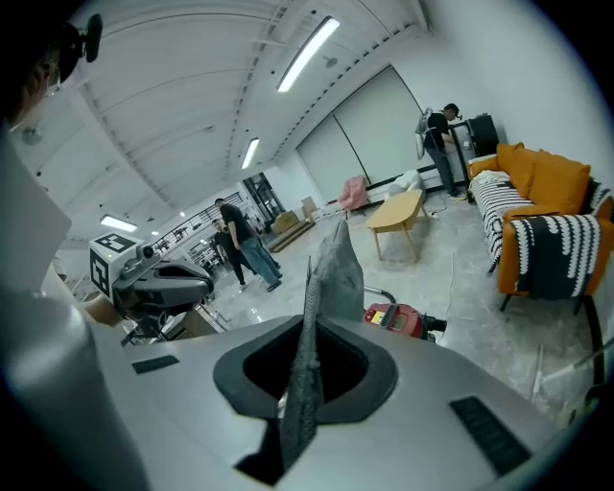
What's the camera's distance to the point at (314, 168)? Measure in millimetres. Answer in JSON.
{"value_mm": 4207}

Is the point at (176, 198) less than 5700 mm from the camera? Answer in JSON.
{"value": true}

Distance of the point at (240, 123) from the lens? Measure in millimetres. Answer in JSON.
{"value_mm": 2039}

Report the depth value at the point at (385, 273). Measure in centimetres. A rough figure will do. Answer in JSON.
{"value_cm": 134}

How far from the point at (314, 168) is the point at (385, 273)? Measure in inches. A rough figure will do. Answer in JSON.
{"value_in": 158}

